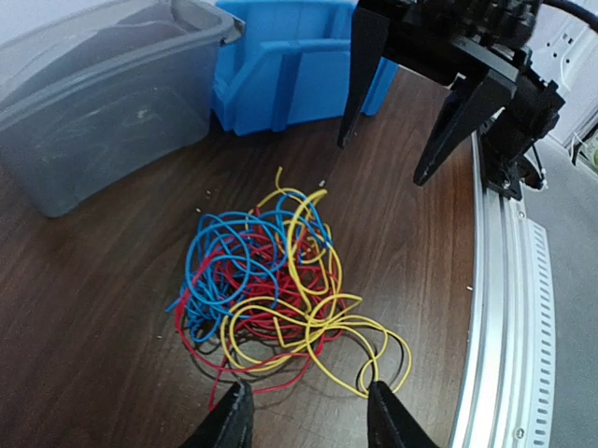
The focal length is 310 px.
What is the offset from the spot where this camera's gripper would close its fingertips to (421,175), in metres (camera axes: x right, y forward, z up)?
(0.066, 0.080, 0.087)

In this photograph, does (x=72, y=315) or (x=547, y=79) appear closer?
(x=72, y=315)

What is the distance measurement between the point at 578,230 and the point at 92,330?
642mm

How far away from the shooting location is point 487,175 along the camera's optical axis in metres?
0.372

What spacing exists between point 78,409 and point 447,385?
0.292 m

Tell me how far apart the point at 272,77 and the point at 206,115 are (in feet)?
0.249

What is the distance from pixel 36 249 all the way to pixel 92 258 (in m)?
0.066

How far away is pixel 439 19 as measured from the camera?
12.5 centimetres

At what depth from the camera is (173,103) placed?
245 mm

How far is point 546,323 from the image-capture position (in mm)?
276

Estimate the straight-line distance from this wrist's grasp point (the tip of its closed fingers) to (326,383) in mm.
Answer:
136

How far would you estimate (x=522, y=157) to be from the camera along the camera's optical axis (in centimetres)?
43.5

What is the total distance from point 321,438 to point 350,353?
7.0cm

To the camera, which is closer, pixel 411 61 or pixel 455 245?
pixel 411 61

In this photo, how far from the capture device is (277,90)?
0.293 meters

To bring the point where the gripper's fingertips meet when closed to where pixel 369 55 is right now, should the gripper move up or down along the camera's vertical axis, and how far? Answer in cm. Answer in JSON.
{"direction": "up", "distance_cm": 14.4}

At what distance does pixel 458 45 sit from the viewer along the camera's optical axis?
12.7cm

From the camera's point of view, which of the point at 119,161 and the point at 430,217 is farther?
the point at 430,217

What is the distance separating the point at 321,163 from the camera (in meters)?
0.331

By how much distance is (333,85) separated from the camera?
0.325m

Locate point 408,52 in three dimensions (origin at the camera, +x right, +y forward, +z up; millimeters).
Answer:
(64, 169, 114)

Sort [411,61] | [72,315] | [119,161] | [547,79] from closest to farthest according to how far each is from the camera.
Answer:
[411,61], [72,315], [119,161], [547,79]

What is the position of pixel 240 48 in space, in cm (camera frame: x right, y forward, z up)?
(-8.8, 36.0, 24.5)

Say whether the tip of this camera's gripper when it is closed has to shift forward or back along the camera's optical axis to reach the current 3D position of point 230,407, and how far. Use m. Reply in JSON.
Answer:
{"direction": "back", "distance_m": 0.020}

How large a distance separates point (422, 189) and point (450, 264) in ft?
0.313

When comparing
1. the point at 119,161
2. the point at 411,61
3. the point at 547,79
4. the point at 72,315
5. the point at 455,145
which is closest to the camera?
the point at 455,145

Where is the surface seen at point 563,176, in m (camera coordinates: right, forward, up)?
(0.487, 0.453, 0.108)
